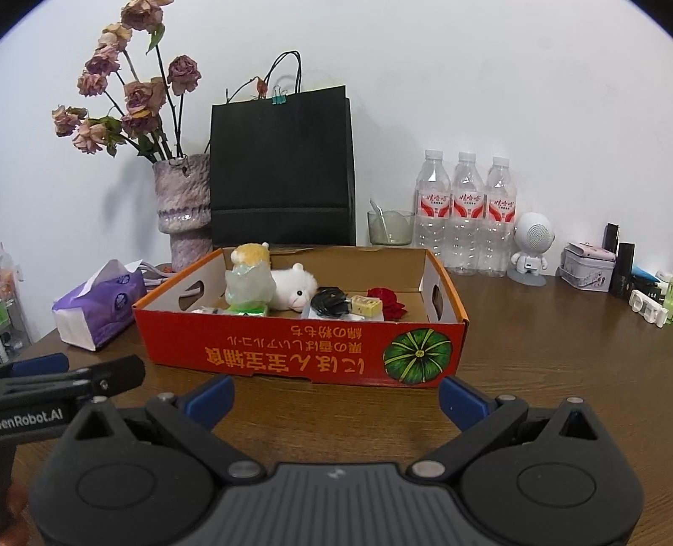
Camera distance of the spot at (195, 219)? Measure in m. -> 0.561 m.
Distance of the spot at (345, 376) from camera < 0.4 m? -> Yes.
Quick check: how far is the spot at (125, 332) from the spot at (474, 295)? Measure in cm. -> 54.3 cm.
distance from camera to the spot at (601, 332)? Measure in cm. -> 33.3 cm.
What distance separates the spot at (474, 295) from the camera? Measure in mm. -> 474 mm.
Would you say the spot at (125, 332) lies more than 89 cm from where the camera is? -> No.
